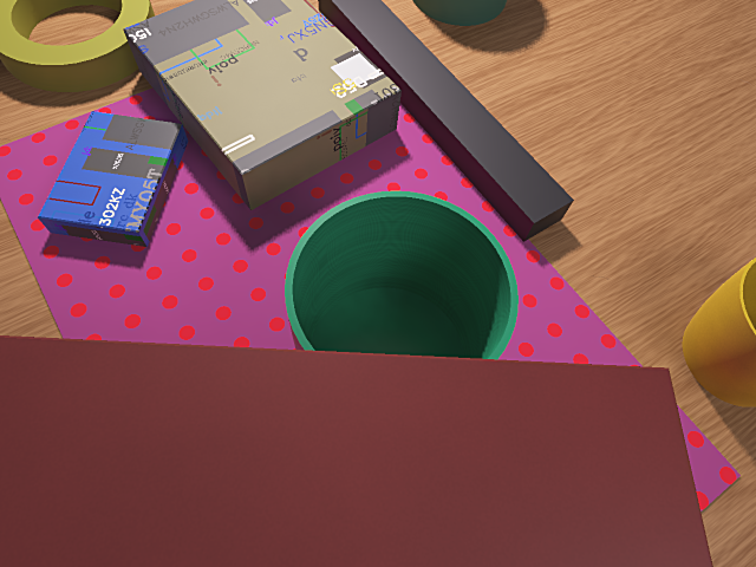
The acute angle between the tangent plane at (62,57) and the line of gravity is 90°.
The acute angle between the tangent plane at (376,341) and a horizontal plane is 0°.
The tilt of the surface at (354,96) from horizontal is 0°.
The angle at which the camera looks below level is 62°.
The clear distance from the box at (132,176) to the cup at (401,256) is 11.4cm.
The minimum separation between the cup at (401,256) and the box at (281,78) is 8.3cm.
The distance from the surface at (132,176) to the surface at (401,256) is 17.7cm.
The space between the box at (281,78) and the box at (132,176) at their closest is 0.4cm.
